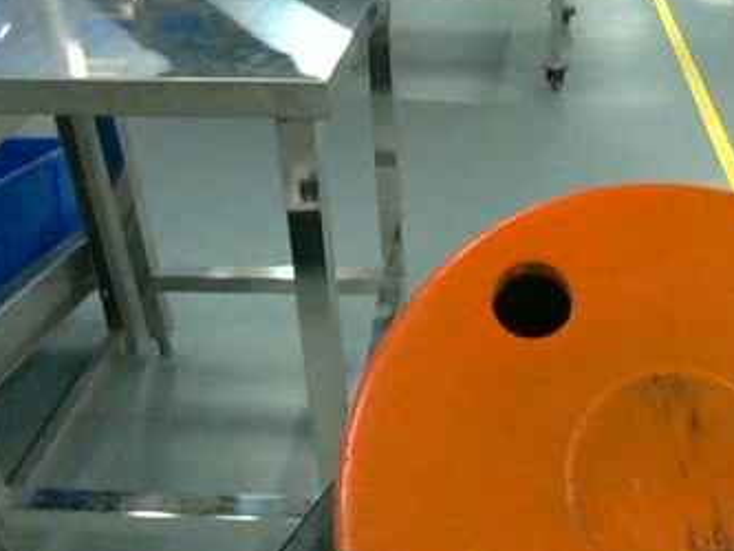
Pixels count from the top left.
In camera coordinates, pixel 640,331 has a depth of 6.9 cm.
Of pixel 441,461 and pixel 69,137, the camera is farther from pixel 69,137.
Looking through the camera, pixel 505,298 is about 7.3 cm away.
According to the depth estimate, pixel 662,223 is 6.8 cm from the camera.
